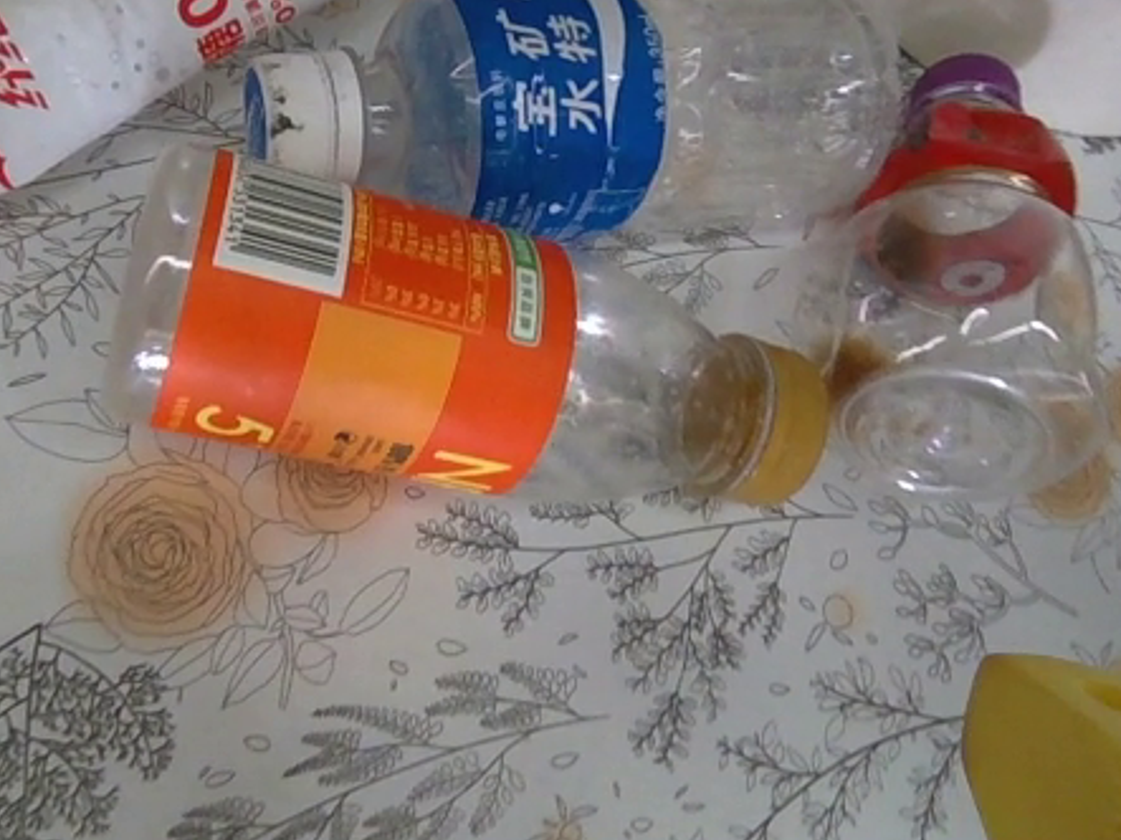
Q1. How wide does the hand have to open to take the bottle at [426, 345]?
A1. 0.054 meters

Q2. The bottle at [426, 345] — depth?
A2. 0.186 meters

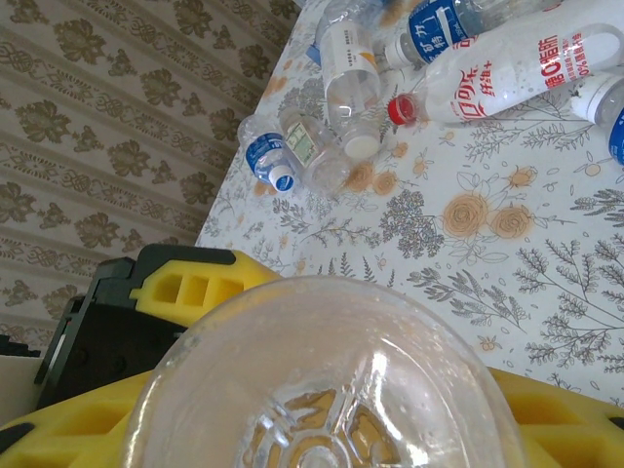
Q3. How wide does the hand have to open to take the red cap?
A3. 0.032 meters

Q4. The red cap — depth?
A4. 0.402 meters

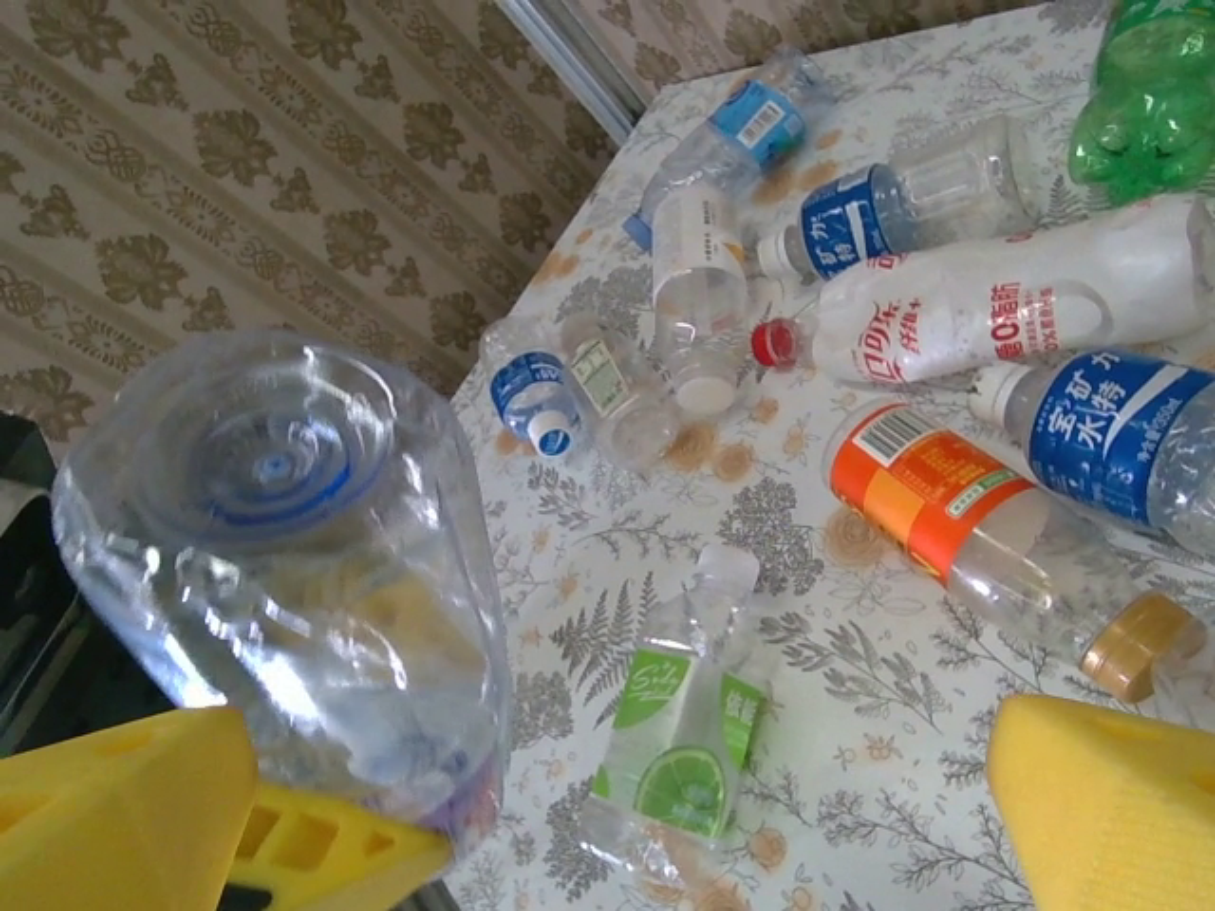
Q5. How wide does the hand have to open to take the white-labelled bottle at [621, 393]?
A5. 0.060 meters

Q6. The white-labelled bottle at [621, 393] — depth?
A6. 0.493 meters

